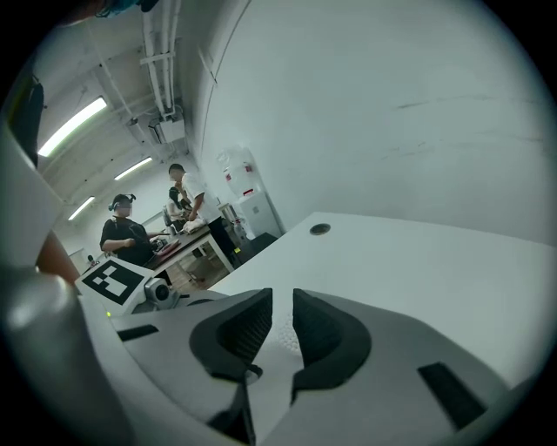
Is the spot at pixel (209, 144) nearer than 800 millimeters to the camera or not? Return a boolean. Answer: False
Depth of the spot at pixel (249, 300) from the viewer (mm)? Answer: The depth is 86 millimeters.
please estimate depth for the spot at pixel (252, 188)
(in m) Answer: It's 1.225 meters away.
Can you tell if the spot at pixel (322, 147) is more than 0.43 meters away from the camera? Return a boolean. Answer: True
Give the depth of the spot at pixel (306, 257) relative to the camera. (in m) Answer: It's about 0.334 meters away.
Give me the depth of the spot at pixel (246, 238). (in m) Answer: Its depth is about 1.946 meters.
